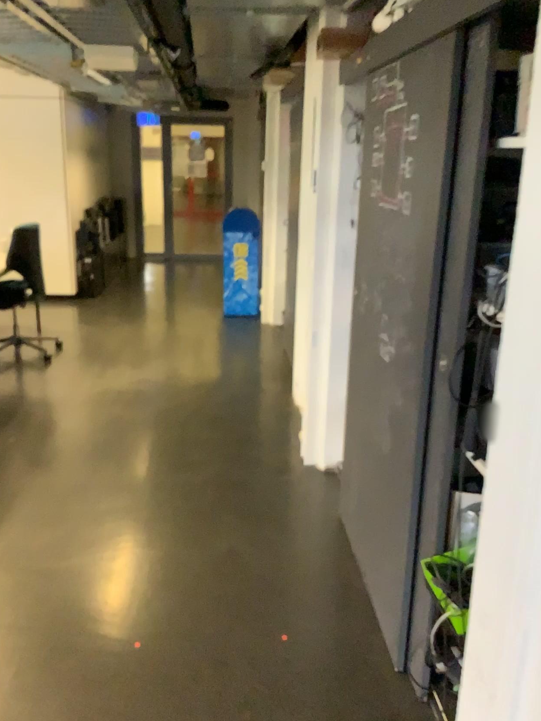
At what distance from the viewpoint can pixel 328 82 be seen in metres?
3.14

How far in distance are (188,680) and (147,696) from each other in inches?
5.5

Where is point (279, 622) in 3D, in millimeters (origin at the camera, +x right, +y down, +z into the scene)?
(32, 919, 2456)

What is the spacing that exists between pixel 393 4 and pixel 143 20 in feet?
3.92

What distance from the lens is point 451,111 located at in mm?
1774

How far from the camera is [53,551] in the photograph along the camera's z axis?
285 cm

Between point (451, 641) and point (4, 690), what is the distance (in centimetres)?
135

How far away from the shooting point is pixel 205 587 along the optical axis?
2.65 metres

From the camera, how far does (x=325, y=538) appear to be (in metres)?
3.01

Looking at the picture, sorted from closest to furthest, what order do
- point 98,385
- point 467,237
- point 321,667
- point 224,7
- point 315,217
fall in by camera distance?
point 467,237 → point 321,667 → point 224,7 → point 315,217 → point 98,385

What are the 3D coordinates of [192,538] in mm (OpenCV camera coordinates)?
(-334, 760, 2980)

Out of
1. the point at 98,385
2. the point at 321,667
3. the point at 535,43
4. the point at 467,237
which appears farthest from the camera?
the point at 98,385

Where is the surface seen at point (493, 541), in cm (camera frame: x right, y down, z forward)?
(43, 35, 137)

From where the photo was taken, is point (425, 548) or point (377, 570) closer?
point (425, 548)

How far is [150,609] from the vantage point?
2.51 metres

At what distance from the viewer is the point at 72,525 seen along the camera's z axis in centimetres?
305

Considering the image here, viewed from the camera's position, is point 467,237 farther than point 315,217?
No

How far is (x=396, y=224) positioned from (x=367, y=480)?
0.97 meters

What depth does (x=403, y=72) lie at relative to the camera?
83.3 inches

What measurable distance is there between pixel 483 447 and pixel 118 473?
87.1 inches

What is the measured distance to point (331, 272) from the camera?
3271 millimetres

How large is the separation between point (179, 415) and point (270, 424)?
57 cm
